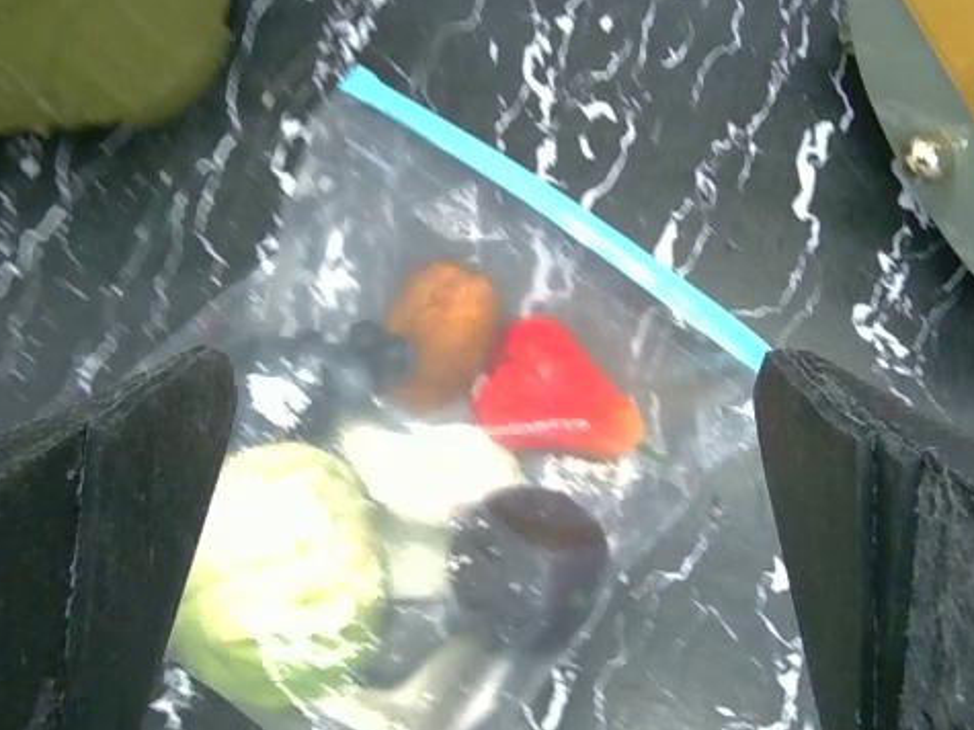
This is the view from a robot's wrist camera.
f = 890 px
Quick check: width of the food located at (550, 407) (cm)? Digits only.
6.7

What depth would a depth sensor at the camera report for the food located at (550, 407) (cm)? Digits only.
40.9

